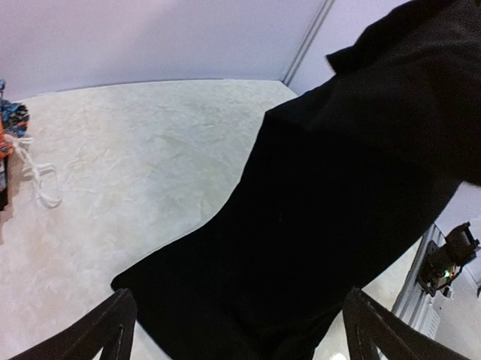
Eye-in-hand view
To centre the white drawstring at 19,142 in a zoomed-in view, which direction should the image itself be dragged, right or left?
Right
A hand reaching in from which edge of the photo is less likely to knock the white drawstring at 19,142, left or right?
Right
